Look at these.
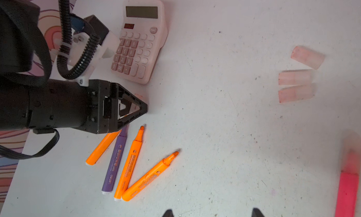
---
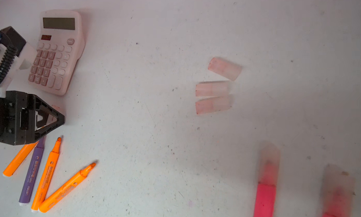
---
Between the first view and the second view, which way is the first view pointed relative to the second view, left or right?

left

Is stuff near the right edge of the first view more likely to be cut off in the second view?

no

